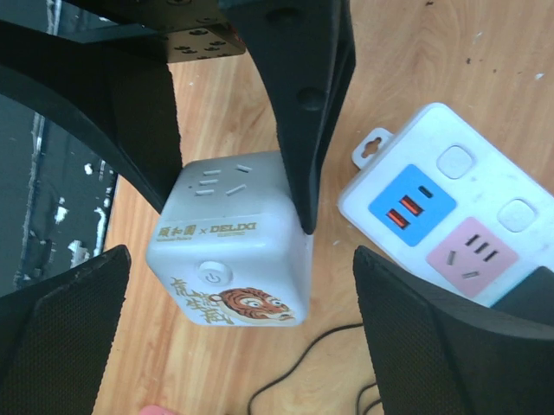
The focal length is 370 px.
- the power strip at (441, 201) ahead of fingertips along the gripper's pointing direction: 1.9 in
- side offset from the fingertips to the power strip at (441, 201): 4.1 in right
